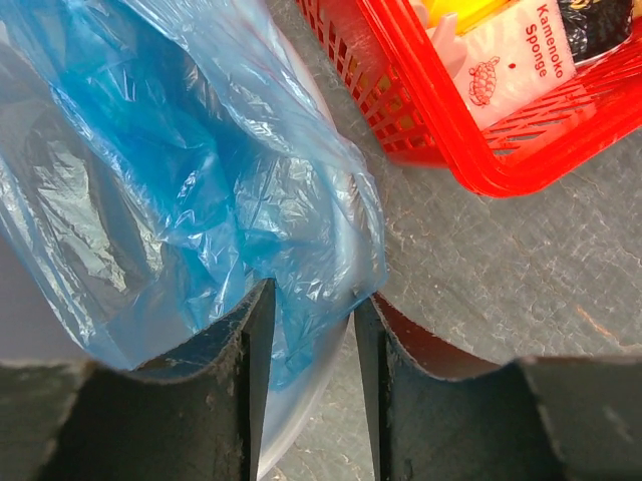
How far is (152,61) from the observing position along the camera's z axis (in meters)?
0.148

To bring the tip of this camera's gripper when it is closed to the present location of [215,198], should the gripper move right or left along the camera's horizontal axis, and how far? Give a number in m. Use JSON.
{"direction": "left", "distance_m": 0.040}

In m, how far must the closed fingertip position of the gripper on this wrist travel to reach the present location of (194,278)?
0.054

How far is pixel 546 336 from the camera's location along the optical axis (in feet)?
1.430

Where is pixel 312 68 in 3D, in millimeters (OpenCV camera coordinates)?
(-7, -177, 400)

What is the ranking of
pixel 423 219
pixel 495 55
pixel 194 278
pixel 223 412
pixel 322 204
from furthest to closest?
pixel 423 219
pixel 495 55
pixel 194 278
pixel 322 204
pixel 223 412

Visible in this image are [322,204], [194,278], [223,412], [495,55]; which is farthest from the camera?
[495,55]

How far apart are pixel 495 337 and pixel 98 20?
44.2 cm

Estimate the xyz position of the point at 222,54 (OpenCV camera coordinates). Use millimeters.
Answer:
(-31, -59, 124)

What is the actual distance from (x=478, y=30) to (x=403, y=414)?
0.297m

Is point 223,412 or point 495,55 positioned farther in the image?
point 495,55

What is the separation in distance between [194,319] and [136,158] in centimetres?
7.1

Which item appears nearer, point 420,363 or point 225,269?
point 420,363

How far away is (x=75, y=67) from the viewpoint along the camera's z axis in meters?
0.140

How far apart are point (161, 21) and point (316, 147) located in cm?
6.2

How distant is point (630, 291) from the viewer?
0.437 metres

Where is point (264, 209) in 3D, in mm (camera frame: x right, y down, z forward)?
(-21, -12, 153)

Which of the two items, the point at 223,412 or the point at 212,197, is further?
the point at 212,197

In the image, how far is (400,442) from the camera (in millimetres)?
74

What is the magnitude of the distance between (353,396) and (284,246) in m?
0.329

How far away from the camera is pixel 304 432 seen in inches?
16.90

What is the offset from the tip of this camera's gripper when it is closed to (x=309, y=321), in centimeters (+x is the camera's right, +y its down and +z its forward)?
(-0.2, 1.2, -0.2)

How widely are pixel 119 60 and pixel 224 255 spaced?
0.082 metres

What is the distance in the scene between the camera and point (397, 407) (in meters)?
0.075

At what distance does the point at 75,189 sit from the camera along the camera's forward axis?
0.151 m

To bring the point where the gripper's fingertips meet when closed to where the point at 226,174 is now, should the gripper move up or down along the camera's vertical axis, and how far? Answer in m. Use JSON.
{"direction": "up", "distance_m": 0.046}

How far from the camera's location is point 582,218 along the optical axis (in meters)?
0.428
